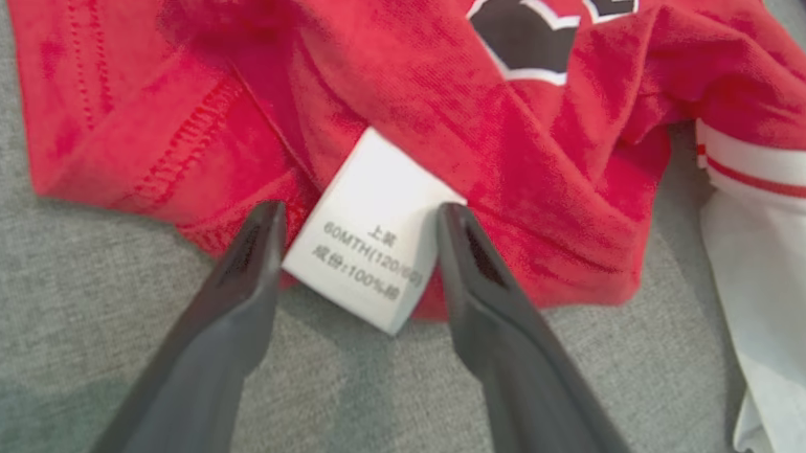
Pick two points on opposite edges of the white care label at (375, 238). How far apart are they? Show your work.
Physical size ≈ 3.3 cm
Opposite edges: (336, 304), (420, 166)
Apparent size = √((420 - 336)² + (304 - 166)²) = 162 px
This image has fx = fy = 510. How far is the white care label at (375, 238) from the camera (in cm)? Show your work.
Depth = focal length · physical size / apparent size = 510 · 3.3 / 162 = 10.4 cm
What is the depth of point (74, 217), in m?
0.10
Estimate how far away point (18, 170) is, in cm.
10.0
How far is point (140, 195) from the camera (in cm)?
10.3
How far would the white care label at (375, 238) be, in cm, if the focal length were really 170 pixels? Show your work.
Depth = focal length · physical size / apparent size = 170 · 3.3 / 162 = 3.5 cm
